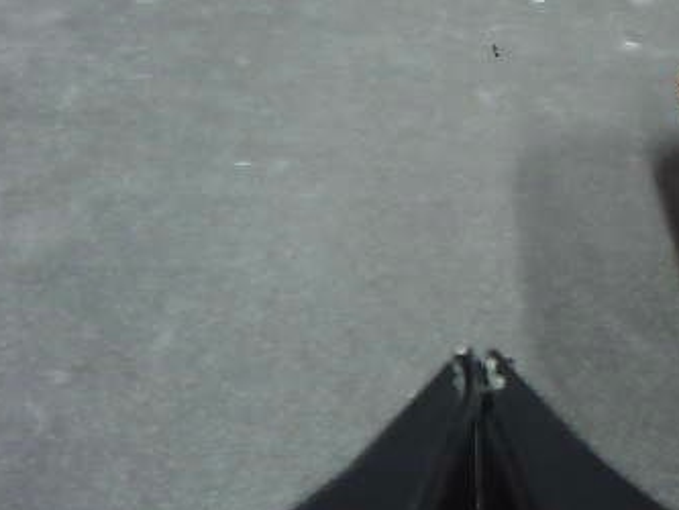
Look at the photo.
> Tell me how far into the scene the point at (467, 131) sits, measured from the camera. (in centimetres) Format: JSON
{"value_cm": 42.8}
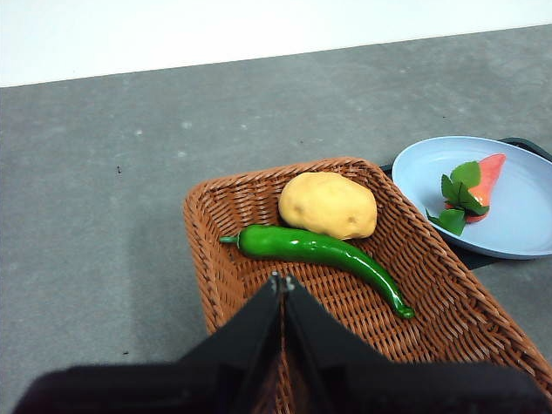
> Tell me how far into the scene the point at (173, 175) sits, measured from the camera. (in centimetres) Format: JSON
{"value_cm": 48.7}
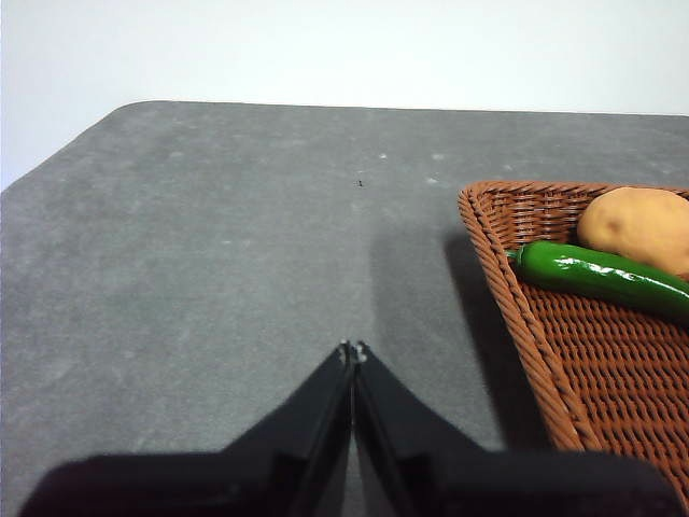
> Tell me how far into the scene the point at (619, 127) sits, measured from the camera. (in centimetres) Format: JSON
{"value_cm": 70.7}
